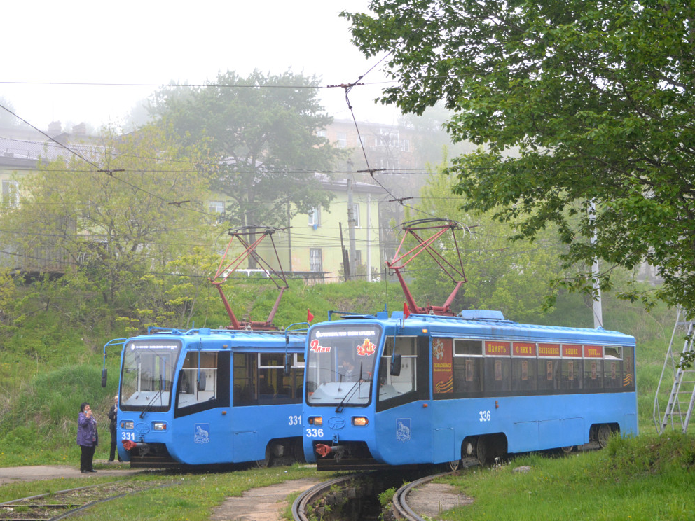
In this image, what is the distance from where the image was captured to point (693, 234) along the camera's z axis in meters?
10.3

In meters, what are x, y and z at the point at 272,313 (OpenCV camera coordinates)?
(-1.87, 1.32, 20.11)

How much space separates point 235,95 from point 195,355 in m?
38.4

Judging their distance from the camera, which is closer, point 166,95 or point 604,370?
point 604,370

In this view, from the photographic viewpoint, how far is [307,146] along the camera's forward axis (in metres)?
53.2

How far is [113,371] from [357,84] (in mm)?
14466

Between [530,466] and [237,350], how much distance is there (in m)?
6.43

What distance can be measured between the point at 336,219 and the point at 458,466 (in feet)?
140

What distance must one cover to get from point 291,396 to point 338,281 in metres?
32.8

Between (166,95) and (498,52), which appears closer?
(498,52)

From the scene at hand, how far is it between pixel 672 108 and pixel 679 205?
1520mm

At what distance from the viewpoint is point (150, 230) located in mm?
32833

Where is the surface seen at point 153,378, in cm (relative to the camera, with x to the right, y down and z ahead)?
(-399, 243, 1650)

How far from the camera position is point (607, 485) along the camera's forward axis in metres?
11.2

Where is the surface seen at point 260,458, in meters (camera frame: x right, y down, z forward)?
(-1.88, 4.31, 17.50)

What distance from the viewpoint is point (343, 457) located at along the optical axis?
45.2 feet

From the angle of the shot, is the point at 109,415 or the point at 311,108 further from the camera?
the point at 311,108

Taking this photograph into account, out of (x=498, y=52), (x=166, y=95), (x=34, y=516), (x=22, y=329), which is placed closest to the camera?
(x=34, y=516)

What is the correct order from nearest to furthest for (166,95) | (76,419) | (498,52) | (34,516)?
(34,516) → (498,52) → (76,419) → (166,95)

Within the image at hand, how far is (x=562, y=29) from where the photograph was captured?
1083cm

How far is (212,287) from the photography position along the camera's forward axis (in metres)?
31.8

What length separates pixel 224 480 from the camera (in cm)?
1495

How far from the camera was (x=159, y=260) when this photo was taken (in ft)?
106
